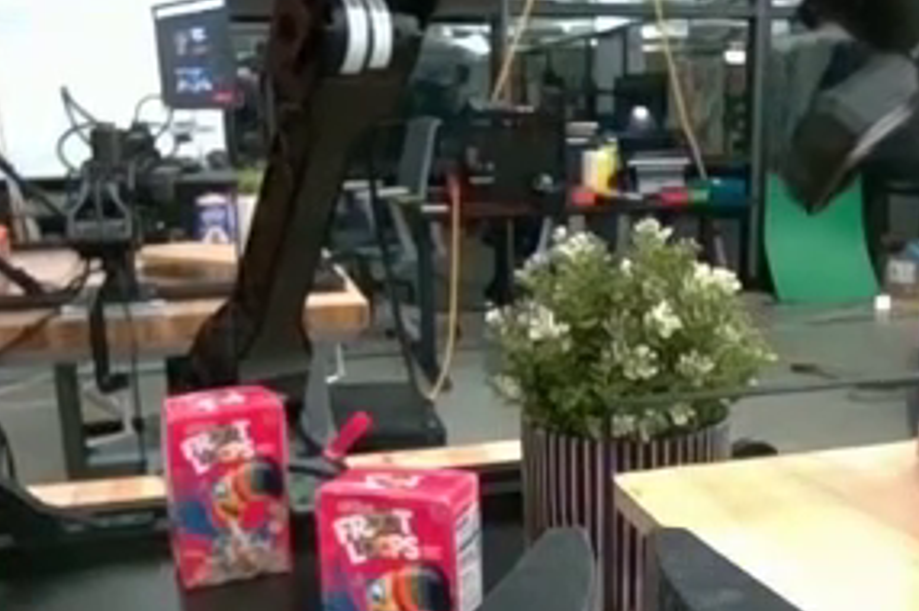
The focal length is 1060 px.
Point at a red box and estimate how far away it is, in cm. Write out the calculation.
Location: (229, 426)
Edge pixels: (220, 389), (237, 578)
Size in the image = sqrt((237 - 220)**2 + (578 - 389)**2) = 190 px
True size ~ 12.7 cm
Distance from the camera = focal length * true size / size in the image = 1060 * 12.7 / 190 = 70.9 cm
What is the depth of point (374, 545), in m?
0.52
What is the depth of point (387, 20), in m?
0.59
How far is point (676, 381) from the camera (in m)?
0.58
